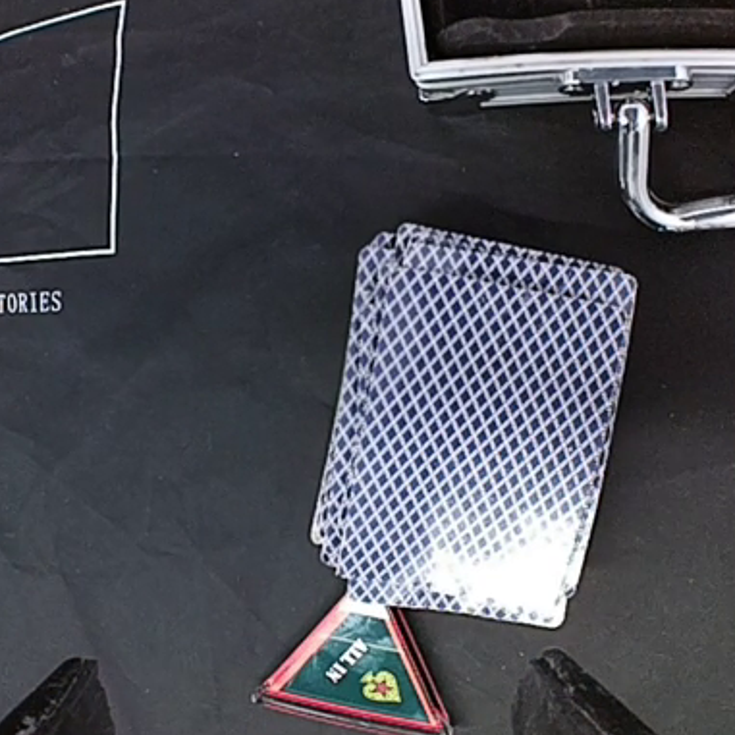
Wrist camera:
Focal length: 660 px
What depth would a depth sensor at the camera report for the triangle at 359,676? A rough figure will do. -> It's roughly 19cm from the lens.
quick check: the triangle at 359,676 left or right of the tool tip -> Right, I think.
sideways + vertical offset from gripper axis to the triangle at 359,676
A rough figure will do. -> It's 2cm right and 9cm down.
